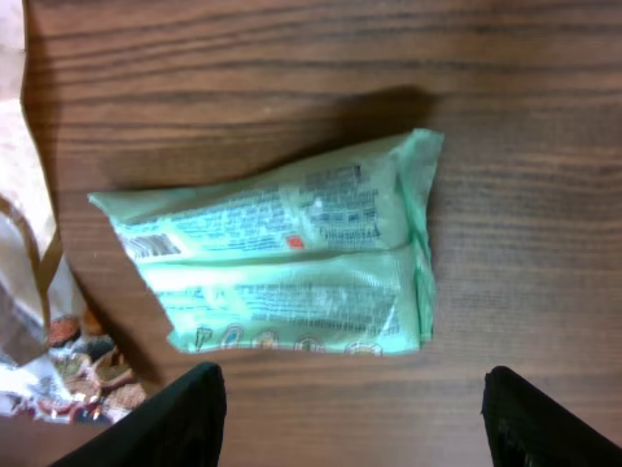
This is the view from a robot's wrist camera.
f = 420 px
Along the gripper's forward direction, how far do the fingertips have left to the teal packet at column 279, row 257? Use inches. 2.1 inches or so.
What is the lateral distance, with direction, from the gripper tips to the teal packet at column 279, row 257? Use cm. My estimate is 2.6 centimetres left.
